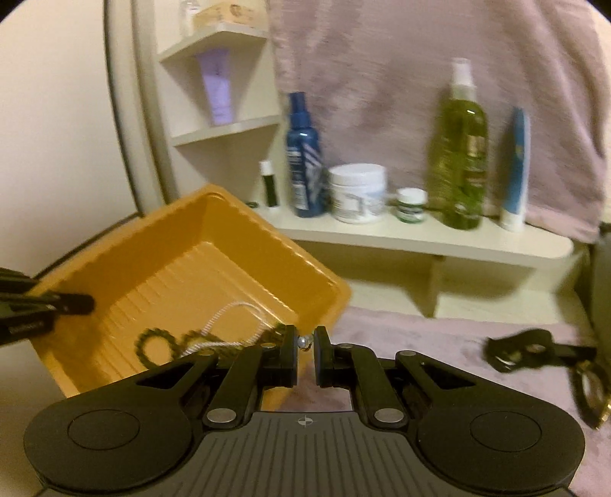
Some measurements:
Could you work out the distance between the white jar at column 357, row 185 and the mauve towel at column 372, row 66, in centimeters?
14.3
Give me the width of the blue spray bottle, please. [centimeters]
3.7
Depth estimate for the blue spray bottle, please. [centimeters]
31.6
